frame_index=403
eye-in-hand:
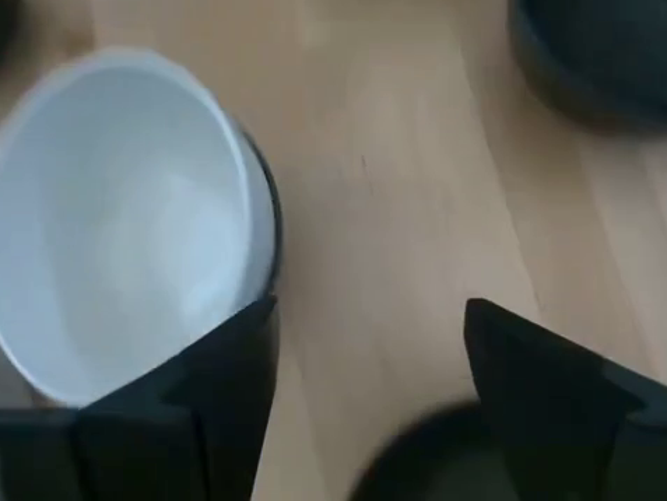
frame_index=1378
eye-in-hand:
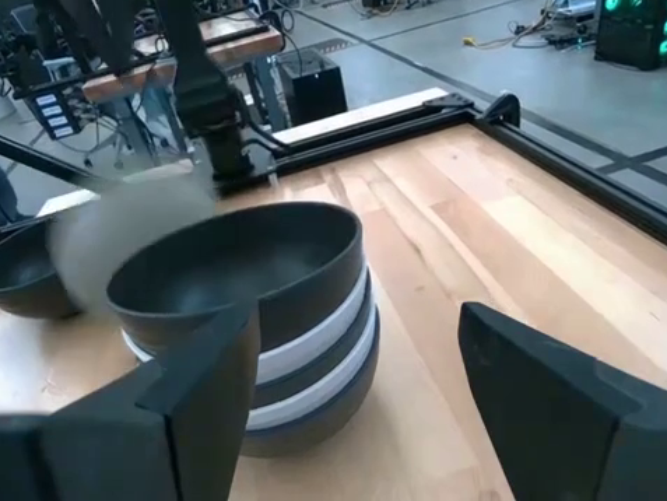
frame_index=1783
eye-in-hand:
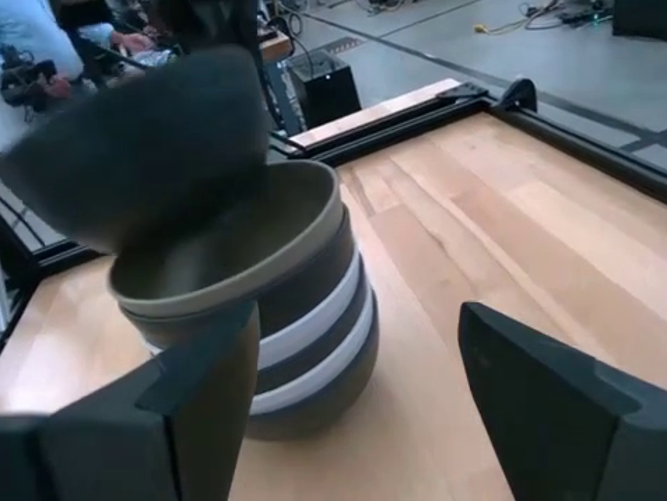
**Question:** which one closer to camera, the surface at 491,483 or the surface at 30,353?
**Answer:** The surface at 491,483 is closer.

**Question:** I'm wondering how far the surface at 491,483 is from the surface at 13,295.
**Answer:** About 65.4 cm apart.

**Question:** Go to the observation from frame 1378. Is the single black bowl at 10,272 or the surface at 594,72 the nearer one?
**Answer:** Going with the single black bowl at 10,272.

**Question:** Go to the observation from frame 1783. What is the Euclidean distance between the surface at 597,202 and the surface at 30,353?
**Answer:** Just about 64.1 cm.

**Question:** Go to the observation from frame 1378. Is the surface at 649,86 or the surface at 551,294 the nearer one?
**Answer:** The surface at 551,294 is closest.

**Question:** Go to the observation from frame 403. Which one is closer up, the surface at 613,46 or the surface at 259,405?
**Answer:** The surface at 259,405 sits closer.

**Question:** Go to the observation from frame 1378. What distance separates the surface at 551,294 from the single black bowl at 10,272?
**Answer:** Somewhere around 56.2 cm.

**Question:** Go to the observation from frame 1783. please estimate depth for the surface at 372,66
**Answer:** About 379.7 cm from the camera.

